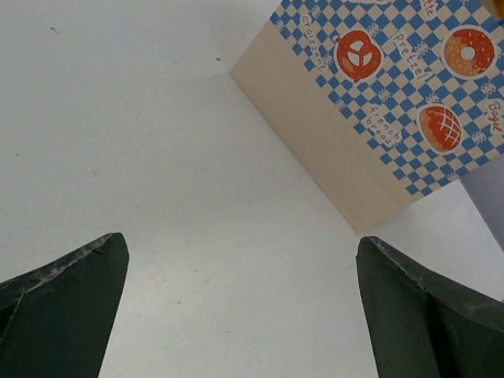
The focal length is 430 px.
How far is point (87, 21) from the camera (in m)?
0.500
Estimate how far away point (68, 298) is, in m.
0.106
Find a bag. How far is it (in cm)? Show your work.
Location: (381, 70)
Edges: (292, 150), (480, 0)
Apparent span = √((480 − 292)² + (150 − 0)²) = 241 px
Physical span ≈ 26.8 cm
Distance from the camera = focal length × physical span / apparent span = 430 × 26.8 / 241 = 47.8 cm
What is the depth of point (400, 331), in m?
0.105
